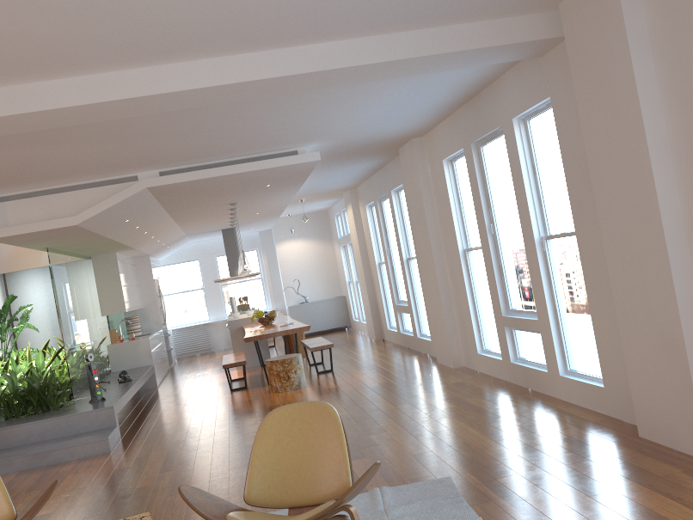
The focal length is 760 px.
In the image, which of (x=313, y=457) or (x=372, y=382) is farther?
(x=372, y=382)

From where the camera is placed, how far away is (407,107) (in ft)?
22.7

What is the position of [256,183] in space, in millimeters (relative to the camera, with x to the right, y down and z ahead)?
(-1052, -896, 8901)

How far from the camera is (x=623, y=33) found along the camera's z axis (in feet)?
13.9

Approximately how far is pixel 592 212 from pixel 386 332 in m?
8.11

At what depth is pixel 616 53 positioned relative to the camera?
4.34 meters

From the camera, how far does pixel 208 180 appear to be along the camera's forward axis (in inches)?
312

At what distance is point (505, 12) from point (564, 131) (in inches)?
39.6

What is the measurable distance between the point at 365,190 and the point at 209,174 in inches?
206

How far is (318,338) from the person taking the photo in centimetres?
1153

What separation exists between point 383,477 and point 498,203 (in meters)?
3.12

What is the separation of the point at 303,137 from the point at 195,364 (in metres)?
8.53

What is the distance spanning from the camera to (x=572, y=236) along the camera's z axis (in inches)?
226

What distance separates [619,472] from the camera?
13.9 feet

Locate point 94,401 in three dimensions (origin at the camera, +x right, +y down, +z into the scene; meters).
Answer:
(-2.87, 1.61, 8.62)

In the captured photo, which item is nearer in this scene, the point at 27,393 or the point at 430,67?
the point at 430,67

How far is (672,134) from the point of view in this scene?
416cm

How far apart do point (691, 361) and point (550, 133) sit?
229 cm

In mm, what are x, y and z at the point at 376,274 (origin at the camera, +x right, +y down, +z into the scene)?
(507, 250, 13090)

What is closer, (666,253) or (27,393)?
(666,253)

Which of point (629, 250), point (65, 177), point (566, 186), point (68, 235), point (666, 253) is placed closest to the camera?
point (666, 253)

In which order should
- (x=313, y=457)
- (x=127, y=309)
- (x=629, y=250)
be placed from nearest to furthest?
(x=313, y=457) → (x=629, y=250) → (x=127, y=309)

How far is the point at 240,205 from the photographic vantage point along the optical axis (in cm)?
1109
